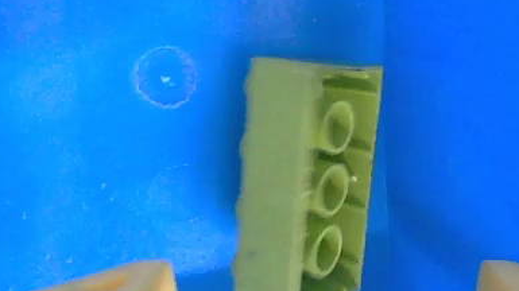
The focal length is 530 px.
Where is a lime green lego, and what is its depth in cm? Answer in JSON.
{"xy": [305, 198], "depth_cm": 12.3}
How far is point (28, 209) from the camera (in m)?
0.137
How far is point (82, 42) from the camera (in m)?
0.135
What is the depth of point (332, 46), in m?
0.154
